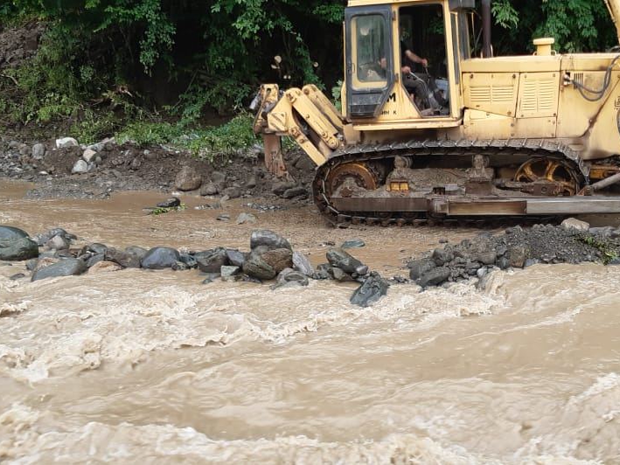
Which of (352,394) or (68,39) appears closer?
(352,394)

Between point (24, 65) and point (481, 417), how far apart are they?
1346cm

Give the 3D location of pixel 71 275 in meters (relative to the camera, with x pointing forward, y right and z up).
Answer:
(6.87, -2.15, -0.39)

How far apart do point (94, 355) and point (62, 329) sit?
2.08ft

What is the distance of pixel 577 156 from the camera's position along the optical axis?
7.75 meters

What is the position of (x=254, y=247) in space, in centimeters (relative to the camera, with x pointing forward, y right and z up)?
(710, -52, -15)

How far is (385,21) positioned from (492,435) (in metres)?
5.20

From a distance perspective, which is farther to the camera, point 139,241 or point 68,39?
point 68,39

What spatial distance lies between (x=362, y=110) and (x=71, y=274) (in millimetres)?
3508

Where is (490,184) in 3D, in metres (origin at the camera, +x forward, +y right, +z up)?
(8.10, 1.99, 0.53)

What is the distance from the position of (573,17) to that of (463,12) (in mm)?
3750

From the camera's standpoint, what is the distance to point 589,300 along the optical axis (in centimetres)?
571

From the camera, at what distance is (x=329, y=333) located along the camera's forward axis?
5417 mm

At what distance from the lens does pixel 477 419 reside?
4.10 metres

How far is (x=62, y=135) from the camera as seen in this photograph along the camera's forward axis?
45.3 feet

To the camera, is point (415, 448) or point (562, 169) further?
point (562, 169)

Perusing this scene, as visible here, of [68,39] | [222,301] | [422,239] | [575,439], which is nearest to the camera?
[575,439]

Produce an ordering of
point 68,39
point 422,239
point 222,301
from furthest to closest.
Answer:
point 68,39
point 422,239
point 222,301

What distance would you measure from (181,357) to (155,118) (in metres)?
9.65

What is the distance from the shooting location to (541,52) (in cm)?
838

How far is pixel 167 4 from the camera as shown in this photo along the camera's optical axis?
13362 millimetres

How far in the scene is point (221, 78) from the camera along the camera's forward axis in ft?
45.7

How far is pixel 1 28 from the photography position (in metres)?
16.4
